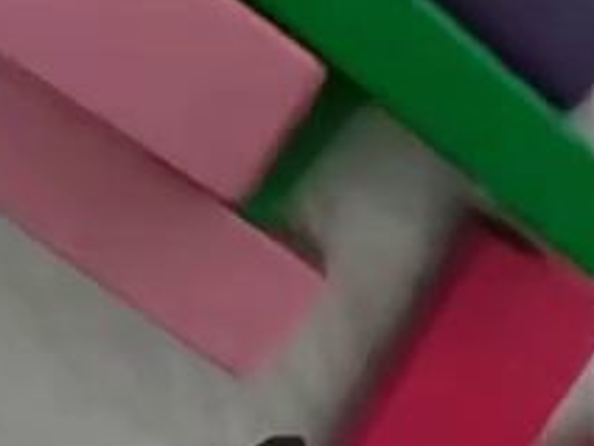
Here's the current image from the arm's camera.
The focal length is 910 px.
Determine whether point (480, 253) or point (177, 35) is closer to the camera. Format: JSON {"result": "point (177, 35)"}
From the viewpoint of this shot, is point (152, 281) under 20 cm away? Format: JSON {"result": true}
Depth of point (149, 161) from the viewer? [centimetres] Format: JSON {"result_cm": 15.0}
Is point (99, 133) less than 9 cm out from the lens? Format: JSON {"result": false}
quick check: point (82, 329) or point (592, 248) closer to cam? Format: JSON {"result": "point (592, 248)"}
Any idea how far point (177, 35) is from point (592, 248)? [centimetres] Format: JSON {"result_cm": 6.7}
